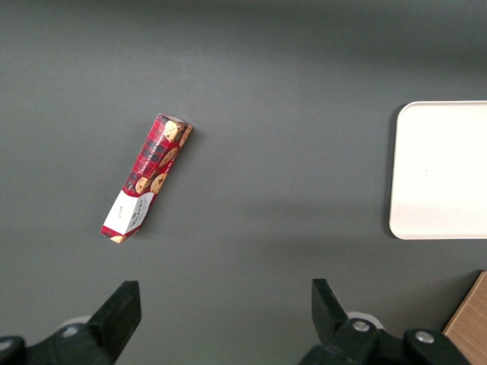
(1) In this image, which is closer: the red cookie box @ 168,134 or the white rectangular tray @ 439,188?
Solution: The red cookie box is the nearer one.
